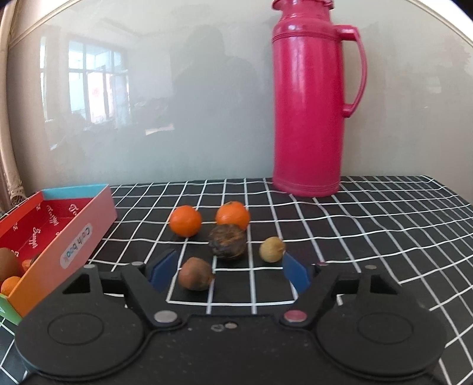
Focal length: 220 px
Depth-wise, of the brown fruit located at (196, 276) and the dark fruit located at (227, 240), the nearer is the brown fruit.
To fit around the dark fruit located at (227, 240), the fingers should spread 3.9 centimeters.
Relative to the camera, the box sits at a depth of 17.5 centimeters.
